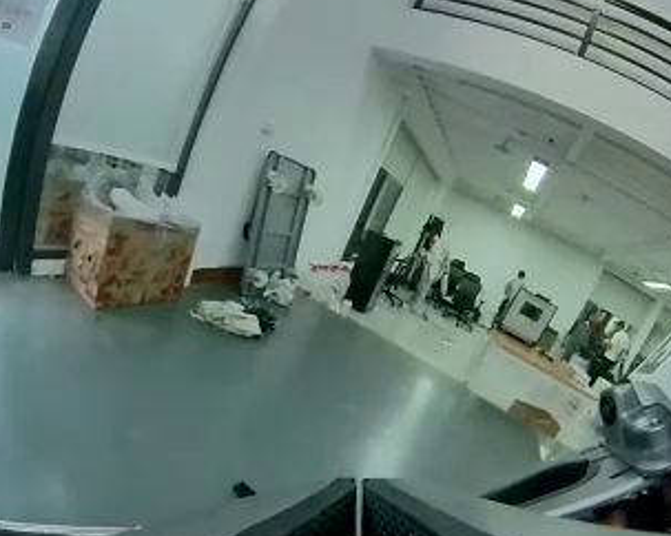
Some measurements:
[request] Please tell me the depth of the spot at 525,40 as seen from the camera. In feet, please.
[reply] 7.8 feet.
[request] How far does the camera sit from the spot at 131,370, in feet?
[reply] 4.2 feet.
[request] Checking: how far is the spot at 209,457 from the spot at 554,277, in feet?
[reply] 23.6 feet.
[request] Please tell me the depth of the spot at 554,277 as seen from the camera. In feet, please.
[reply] 20.3 feet.
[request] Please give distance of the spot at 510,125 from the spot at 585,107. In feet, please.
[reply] 5.7 feet.
